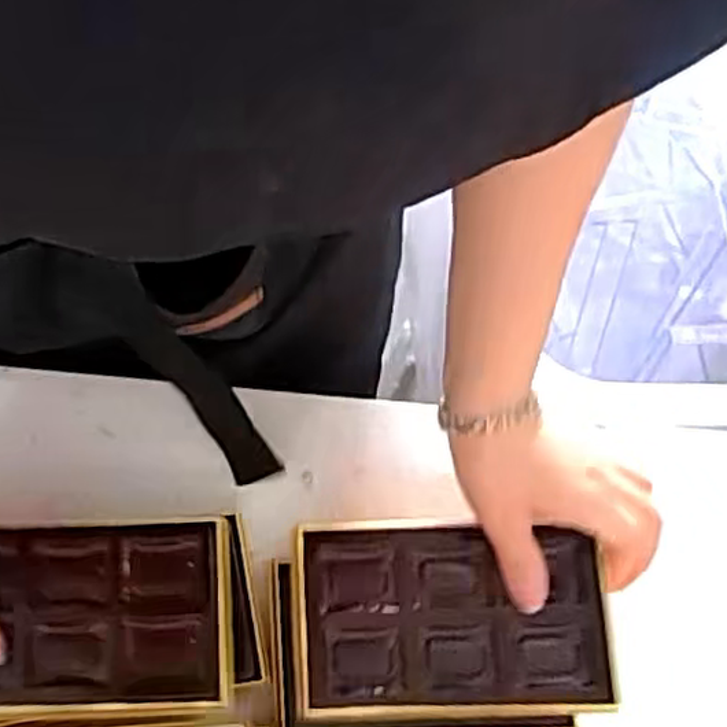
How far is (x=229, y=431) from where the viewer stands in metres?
0.496

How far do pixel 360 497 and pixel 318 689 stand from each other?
0.459 feet

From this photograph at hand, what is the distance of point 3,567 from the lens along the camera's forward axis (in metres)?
0.439

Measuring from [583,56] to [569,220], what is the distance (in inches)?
9.03

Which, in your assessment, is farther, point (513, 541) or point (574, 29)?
point (513, 541)

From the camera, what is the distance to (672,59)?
199 millimetres

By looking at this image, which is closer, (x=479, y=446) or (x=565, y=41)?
(x=565, y=41)

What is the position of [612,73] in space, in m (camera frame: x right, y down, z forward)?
(0.050, -0.059, 0.204)

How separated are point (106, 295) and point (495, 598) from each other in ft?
0.844

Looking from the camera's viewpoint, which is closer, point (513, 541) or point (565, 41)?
point (565, 41)

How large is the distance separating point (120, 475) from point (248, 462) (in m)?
0.084

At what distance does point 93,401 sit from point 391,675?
0.825 feet

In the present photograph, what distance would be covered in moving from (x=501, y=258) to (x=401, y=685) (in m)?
0.222

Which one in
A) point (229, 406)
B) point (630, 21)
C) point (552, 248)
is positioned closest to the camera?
point (630, 21)

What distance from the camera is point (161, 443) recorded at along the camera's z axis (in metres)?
0.546

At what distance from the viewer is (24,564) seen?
443 mm

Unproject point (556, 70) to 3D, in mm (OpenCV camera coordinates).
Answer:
(38, -59, 202)

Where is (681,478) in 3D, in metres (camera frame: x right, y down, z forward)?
(0.204, 0.078, 0.607)

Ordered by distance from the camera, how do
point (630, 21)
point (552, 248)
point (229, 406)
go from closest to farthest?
1. point (630, 21)
2. point (552, 248)
3. point (229, 406)

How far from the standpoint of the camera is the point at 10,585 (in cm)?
43.6

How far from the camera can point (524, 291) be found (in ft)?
1.425

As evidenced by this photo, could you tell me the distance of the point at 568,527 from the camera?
18.42 inches

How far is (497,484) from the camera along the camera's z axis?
456mm
